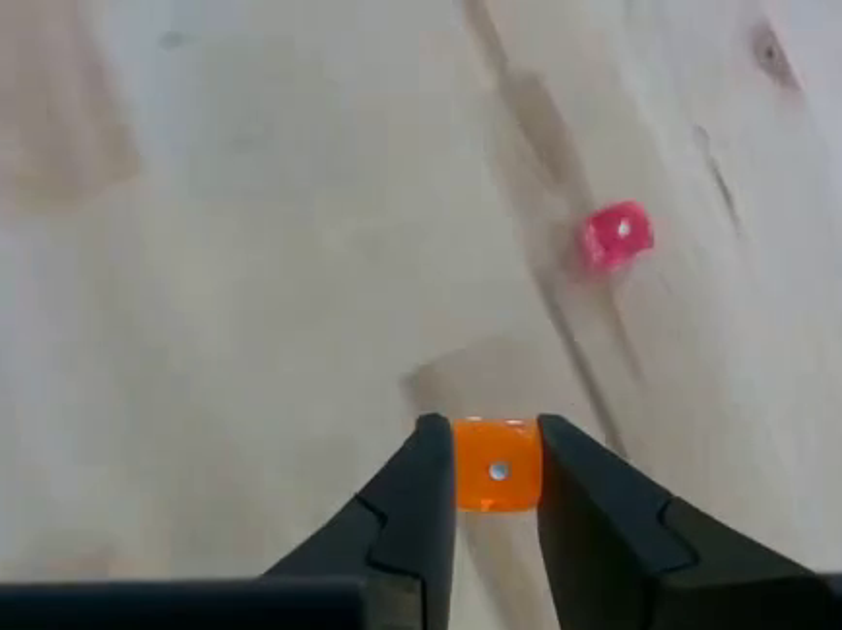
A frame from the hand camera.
Were both items moved onto the same ray from the camera without changing their distances, which would be the occluded one, the tiny pink cube located at column 615, row 233 or the tiny orange die located at column 499, row 450? Answer: the tiny pink cube
If something moved straight from the lens to each object at the same pace, which trip, to the tiny pink cube located at column 615, row 233 or the tiny orange die located at column 499, row 450, would be quicker? Answer: the tiny orange die
